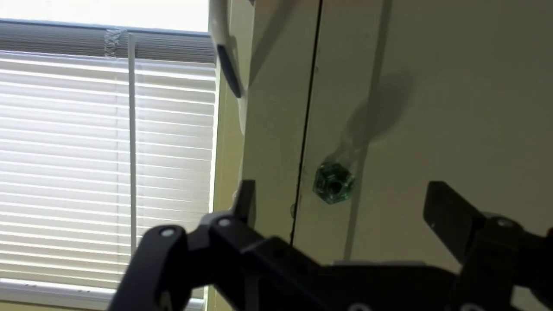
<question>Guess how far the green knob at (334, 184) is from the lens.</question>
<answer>23.6 cm</answer>
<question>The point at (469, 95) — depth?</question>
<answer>23.3 cm</answer>
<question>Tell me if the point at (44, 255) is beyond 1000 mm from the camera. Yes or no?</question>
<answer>no</answer>
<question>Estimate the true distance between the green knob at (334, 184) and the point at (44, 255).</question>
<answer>66.3 cm</answer>
